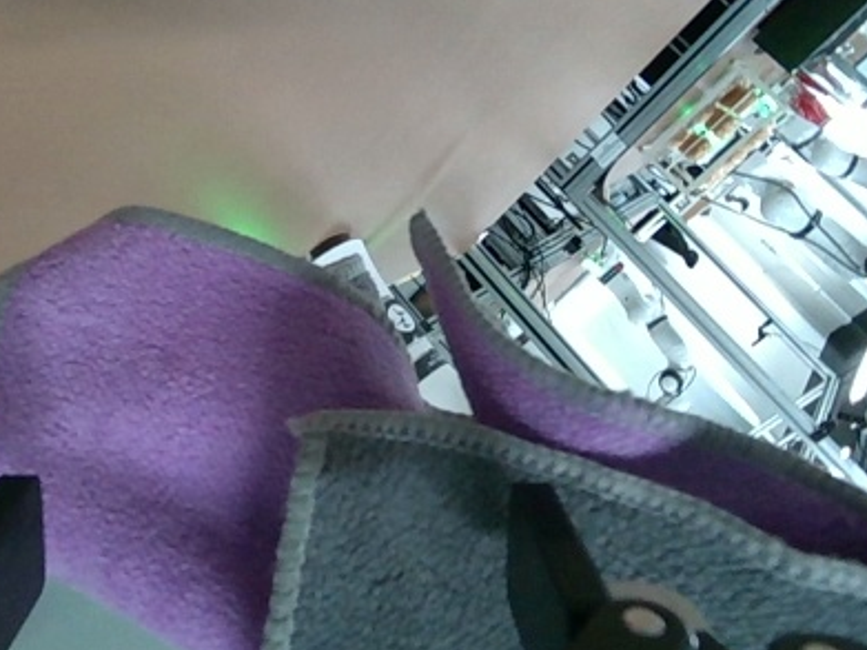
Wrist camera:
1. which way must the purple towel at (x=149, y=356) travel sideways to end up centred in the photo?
Right.
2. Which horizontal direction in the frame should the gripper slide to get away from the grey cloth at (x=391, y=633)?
Left.
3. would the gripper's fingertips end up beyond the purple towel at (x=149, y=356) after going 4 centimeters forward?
Yes.
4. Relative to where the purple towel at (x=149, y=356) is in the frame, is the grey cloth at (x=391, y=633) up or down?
Down.
